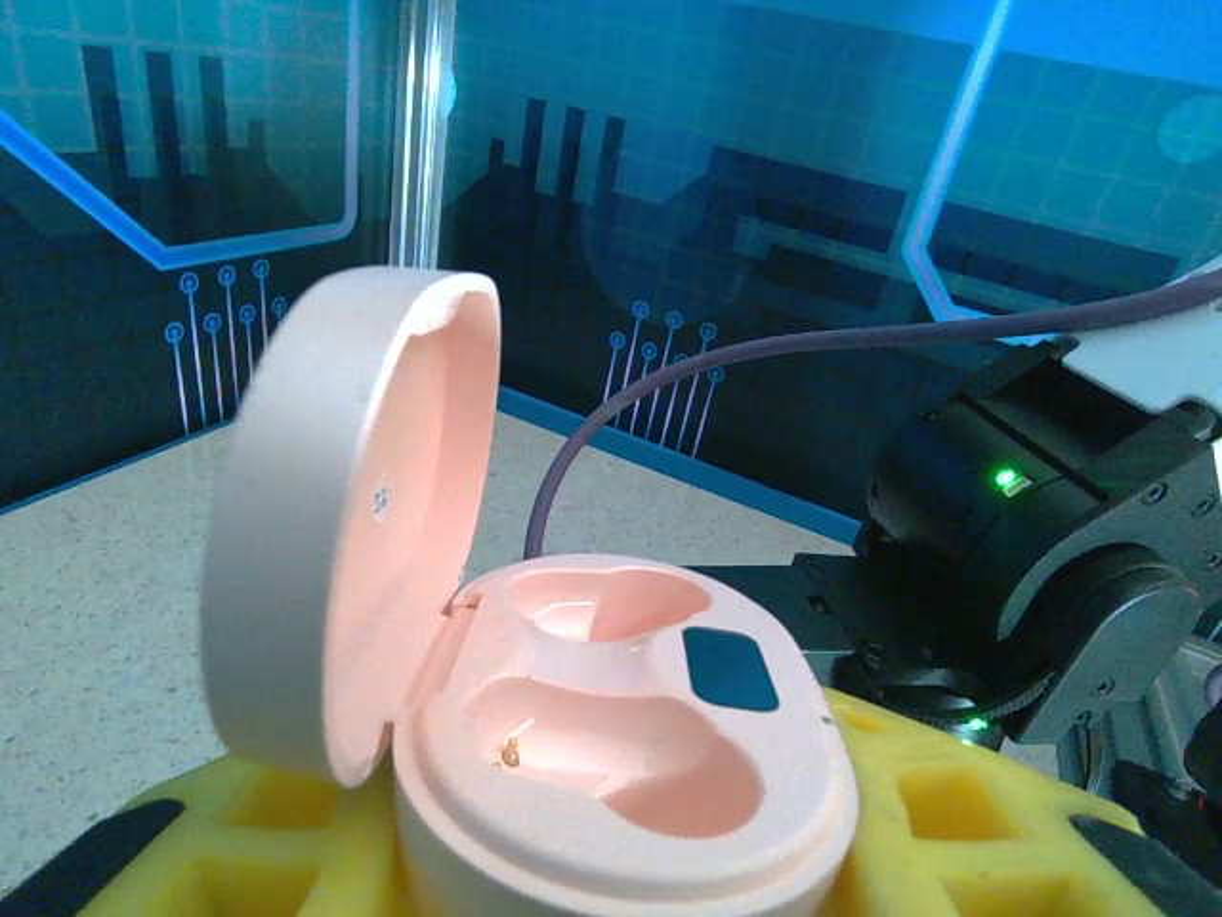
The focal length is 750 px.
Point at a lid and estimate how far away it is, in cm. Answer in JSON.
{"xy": [350, 488], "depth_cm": 4.3}
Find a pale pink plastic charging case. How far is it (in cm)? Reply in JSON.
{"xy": [652, 801], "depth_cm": 6.2}
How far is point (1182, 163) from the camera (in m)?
0.528
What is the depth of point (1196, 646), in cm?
62.4
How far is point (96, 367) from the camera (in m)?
0.565
